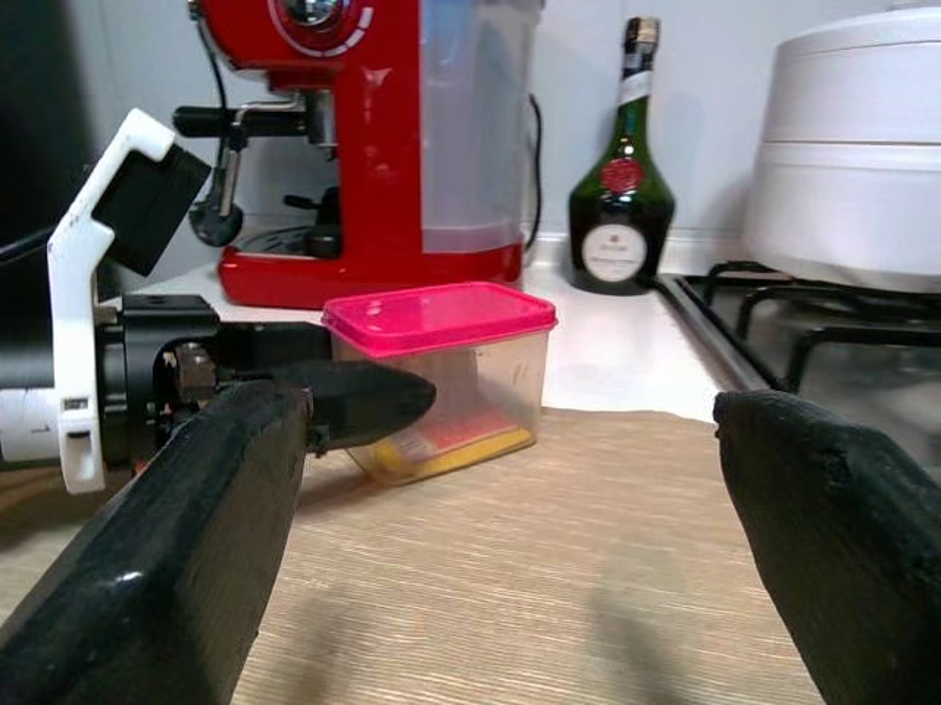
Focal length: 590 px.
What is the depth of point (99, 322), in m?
0.19
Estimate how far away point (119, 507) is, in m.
0.06
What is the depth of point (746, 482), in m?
0.09
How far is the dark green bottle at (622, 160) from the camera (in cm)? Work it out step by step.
Real size ≈ 22.9 cm
Edges: (619, 294), (625, 37)
Size in pixels = √((625 - 619)² + (294 - 37)²) = 257 px
Distance = focal length × real size / size in pixels = 590 × 22.9 / 257 = 52.6 cm
